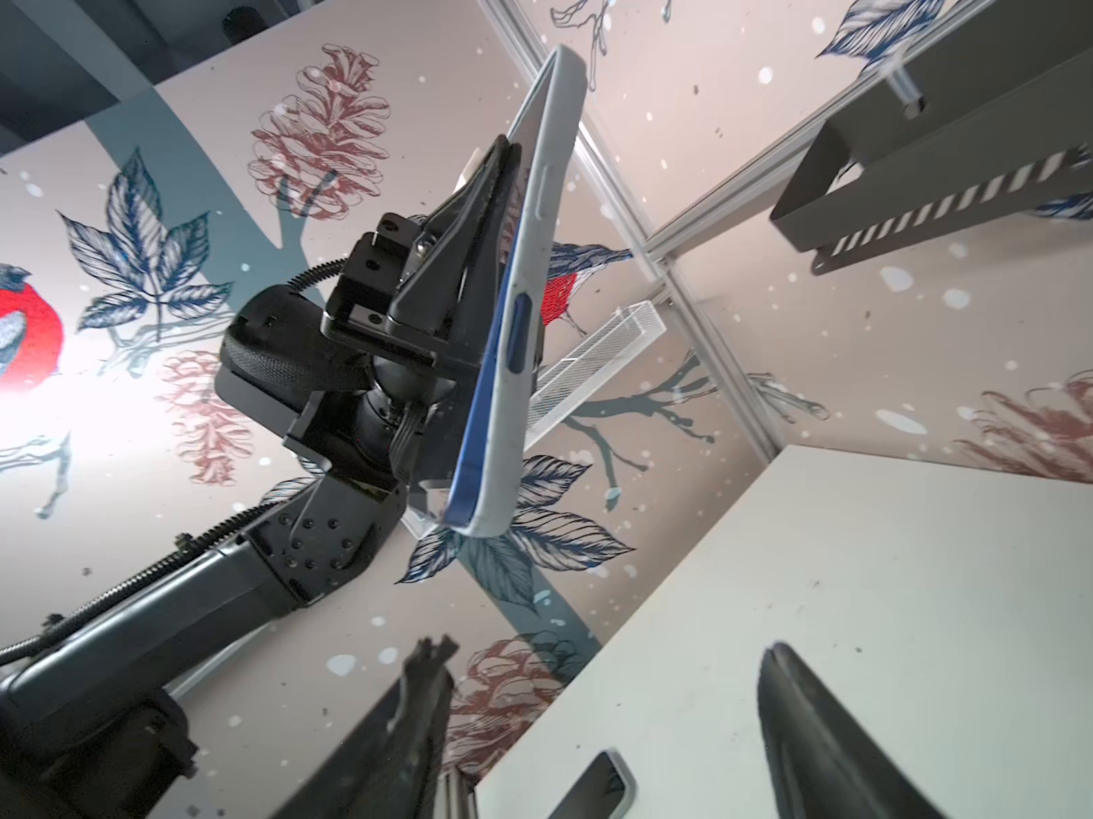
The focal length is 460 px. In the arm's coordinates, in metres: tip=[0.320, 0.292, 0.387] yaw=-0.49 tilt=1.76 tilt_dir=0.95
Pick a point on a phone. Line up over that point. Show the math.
Phone: pixel (483, 404)
Spot straight below the gripper: below the image
Offset right in the image ≈ -0.004 m
Offset up in the image ≈ 0.043 m
Image right, in the arm's axes = (cos(yaw), sin(yaw)) = (cos(-0.49), sin(-0.49)) = (0.882, -0.471)
Image up, in the arm's axes = (-sin(yaw), cos(yaw)) = (0.471, 0.882)
Move = offset right × image right + offset up × image up = -0.004 × (0.882, -0.471) + 0.043 × (0.471, 0.882) = (0.017, 0.040) m
Target = tip + move = (0.320, 0.292) + (0.017, 0.040) = (0.337, 0.332) m
Distance to move = √(0.017² + 0.040²) = 0.043 m
Lined up to begin with (within 0.02 m)? 0.043 ≥ 0.02, so no
